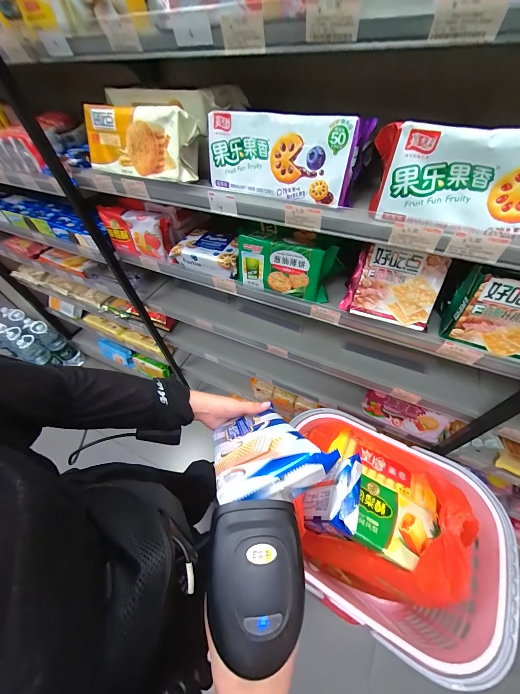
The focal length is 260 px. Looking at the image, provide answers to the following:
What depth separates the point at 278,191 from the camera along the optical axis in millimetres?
390

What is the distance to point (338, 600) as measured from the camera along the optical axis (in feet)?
1.359

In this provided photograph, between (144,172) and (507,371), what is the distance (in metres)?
0.679

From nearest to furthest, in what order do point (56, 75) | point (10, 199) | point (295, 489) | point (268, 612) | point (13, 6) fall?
point (268, 612)
point (295, 489)
point (13, 6)
point (56, 75)
point (10, 199)

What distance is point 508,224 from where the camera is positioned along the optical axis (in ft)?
0.956

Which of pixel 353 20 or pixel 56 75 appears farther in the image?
pixel 56 75

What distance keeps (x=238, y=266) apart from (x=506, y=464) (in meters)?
0.750

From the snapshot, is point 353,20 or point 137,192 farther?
point 137,192

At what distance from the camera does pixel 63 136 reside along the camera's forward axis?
571 millimetres

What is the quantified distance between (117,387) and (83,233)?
0.515 m

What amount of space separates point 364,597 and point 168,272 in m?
0.847

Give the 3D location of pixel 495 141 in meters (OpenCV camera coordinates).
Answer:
(0.231, -0.201, 0.257)

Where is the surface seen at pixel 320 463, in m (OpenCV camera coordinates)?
(0.057, 0.109, 0.245)

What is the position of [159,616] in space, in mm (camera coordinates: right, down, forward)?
(-100, 268, 260)

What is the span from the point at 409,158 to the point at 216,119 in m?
0.267

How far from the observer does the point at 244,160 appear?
15.39 inches

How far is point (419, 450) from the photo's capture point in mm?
542

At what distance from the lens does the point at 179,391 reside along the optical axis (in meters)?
0.405

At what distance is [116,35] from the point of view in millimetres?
343

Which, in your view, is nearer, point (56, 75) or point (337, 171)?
point (337, 171)

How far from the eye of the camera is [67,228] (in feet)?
2.226

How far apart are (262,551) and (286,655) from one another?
5.7 cm

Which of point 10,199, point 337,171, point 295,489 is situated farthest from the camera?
point 10,199
